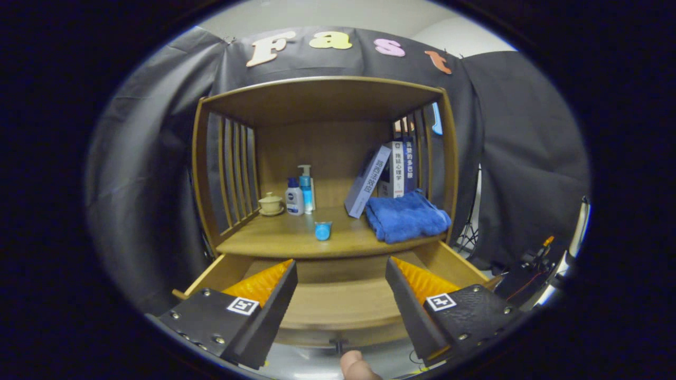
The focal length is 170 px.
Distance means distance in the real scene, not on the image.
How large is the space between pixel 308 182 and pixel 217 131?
528mm

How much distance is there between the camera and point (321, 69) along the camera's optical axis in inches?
21.07

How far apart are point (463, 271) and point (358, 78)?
472mm

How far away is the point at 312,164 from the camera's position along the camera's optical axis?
619mm

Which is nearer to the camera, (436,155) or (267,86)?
(267,86)

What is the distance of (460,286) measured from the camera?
241mm

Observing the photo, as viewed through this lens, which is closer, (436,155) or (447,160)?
(447,160)

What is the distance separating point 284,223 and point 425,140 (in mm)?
473

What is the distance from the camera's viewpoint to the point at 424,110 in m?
0.375

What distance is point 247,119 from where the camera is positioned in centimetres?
41.8

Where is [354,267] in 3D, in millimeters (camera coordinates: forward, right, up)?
(430, 31, -219)

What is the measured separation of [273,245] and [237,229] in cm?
15.9

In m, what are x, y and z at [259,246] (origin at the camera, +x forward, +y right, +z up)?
(0.327, -0.178, -0.122)

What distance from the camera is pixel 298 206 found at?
1.777 ft

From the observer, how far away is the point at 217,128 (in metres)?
0.562

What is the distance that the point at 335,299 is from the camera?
0.308 meters

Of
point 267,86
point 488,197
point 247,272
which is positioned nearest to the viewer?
point 267,86

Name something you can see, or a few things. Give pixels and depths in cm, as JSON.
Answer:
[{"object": "pulled-out drawer", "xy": [338, 306], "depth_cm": 28.6}, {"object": "folded blue towel", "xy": [405, 217], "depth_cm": 33.5}, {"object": "cabinet", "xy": [322, 89], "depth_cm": 29.8}, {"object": "lidded tea cup", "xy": [271, 203], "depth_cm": 52.9}, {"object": "small blue cup", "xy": [322, 230], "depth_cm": 36.3}]
